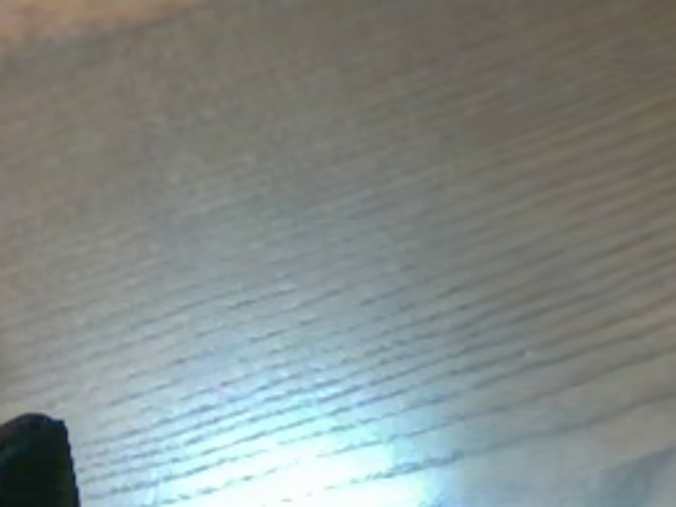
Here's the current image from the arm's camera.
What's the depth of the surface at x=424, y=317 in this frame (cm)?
I'd say 27.2 centimeters.
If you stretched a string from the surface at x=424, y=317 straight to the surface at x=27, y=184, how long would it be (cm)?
Just about 13.0 centimeters.
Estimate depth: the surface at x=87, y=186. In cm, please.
I'd say 27.4 centimeters.
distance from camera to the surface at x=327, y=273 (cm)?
It's 27.3 centimeters away.
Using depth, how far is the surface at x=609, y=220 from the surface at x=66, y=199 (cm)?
It comes to 17.0 centimeters.
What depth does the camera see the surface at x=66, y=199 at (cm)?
Estimated at 27.6 centimeters.
